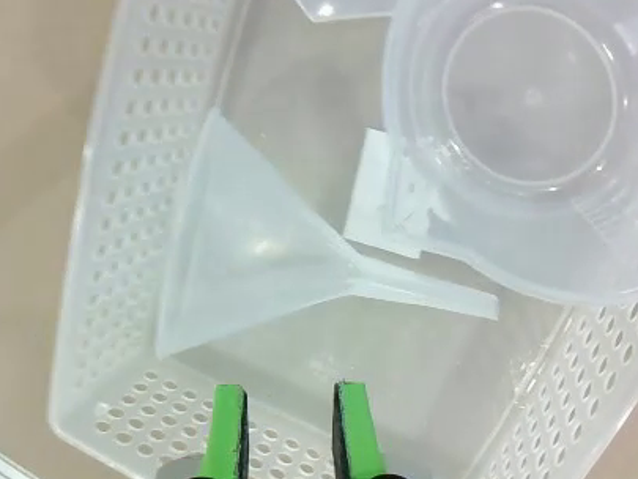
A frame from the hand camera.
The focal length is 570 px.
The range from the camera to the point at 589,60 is 21.7 centimeters.
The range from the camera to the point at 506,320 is 25.4 centimeters.
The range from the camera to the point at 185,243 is 28.2 centimeters.
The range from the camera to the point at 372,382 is 27.8 centimeters.
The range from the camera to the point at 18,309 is 32.5 centimeters.
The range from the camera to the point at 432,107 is 23.9 centimeters.
